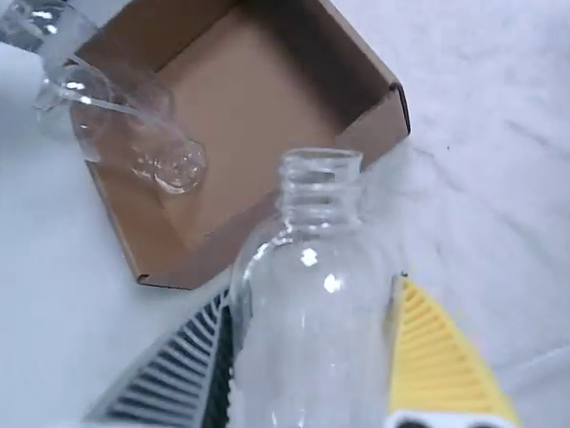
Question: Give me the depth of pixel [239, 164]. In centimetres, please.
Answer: 25.6

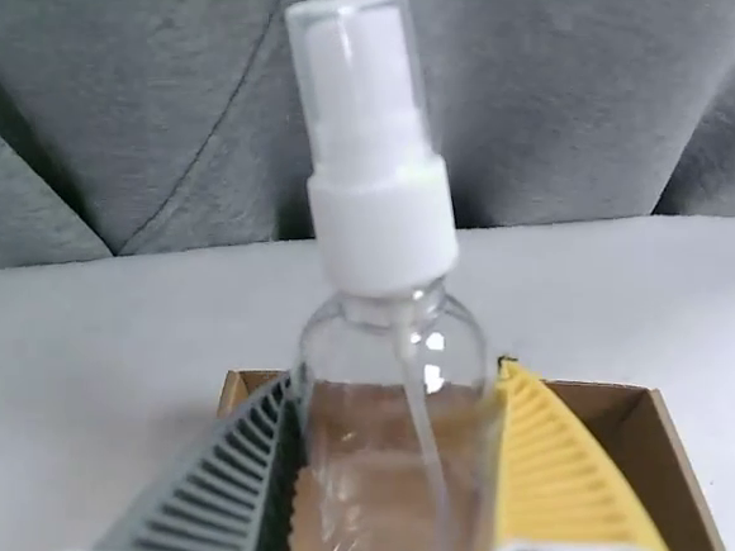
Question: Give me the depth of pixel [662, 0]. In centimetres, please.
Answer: 23.4

